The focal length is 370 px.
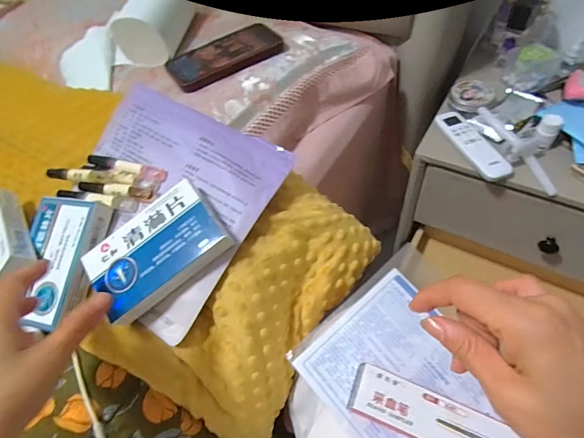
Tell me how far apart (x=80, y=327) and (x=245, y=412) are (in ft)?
0.682

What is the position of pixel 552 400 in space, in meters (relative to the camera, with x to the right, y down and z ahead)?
(0.118, 0.082, 0.168)

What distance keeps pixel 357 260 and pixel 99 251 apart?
282 mm

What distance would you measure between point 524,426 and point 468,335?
0.048m

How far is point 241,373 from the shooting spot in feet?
1.260

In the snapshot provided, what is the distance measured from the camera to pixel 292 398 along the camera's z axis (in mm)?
454

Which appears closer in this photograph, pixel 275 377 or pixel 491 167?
pixel 275 377

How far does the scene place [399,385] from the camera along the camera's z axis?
30.4 centimetres

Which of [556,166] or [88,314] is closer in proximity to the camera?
[88,314]

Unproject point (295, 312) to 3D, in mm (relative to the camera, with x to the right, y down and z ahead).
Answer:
(4, 109, 431)

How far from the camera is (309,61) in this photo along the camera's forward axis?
0.549m

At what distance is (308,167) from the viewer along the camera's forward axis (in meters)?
0.542

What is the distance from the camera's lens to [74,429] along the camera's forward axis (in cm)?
34.2

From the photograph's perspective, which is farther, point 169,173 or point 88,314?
point 169,173

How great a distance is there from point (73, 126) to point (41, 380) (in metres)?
0.347

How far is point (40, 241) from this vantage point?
0.399 meters

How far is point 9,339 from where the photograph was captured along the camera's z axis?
236 mm

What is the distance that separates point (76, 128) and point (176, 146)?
0.517ft

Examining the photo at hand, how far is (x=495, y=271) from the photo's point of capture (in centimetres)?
75.5

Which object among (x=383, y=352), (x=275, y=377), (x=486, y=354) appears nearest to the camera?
(x=486, y=354)

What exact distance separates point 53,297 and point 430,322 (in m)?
0.362

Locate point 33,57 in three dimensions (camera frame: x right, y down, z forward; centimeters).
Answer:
(-44.8, -28.0, 64.3)

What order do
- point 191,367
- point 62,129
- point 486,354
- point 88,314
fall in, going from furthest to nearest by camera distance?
point 62,129, point 191,367, point 88,314, point 486,354
